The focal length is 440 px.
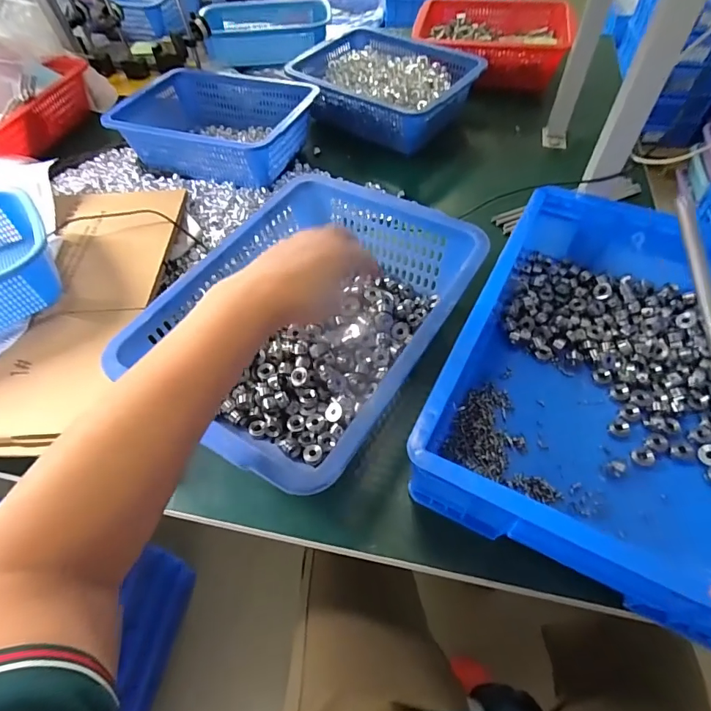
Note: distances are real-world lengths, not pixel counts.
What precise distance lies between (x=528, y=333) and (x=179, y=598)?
977 millimetres

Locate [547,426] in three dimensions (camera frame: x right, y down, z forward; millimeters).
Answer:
(205, 76, 475)

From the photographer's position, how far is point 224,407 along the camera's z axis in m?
0.484

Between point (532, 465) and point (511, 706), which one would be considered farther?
point (511, 706)

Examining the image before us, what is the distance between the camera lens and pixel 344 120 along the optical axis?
2.666ft

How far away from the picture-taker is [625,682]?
24.24 inches

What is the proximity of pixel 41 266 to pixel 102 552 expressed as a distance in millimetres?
384

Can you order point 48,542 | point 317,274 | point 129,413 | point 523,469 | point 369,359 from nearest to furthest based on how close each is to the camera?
point 48,542, point 129,413, point 317,274, point 523,469, point 369,359

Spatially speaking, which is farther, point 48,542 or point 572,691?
point 572,691

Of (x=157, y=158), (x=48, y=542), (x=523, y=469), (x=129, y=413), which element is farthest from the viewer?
(x=157, y=158)

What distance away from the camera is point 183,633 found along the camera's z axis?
1106 mm

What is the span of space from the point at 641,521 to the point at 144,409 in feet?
1.428

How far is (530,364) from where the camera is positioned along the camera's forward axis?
51.8cm

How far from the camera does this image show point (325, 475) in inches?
13.90

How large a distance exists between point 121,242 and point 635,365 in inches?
25.87

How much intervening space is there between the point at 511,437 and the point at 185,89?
872 mm

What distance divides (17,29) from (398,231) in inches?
33.88

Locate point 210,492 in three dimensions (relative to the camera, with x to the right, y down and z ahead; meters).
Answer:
(-0.148, 0.140, 0.451)

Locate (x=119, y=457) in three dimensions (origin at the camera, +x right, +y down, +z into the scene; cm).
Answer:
(-13.2, 5.7, 24.8)

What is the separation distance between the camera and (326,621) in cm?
55.4

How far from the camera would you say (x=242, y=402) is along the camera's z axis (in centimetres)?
48.6

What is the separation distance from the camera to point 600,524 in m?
0.411

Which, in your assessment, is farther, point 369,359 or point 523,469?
point 369,359
